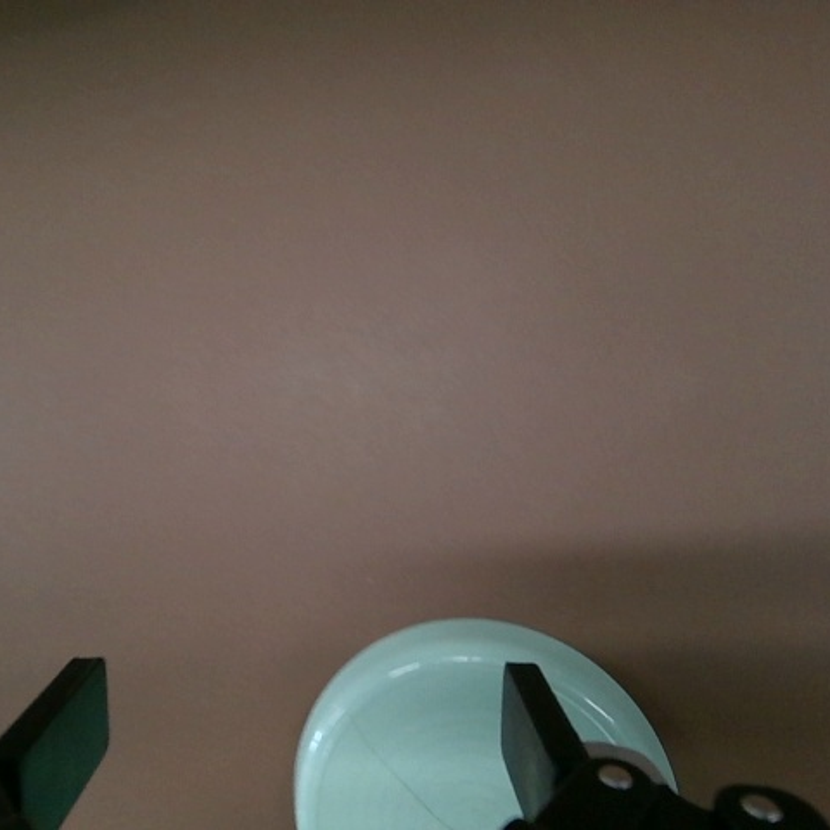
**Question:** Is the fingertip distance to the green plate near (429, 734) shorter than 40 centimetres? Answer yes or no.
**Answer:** yes

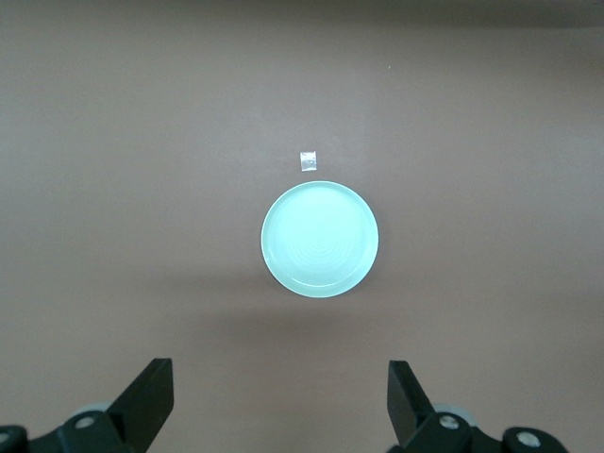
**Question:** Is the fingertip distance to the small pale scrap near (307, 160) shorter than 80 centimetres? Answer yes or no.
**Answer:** yes

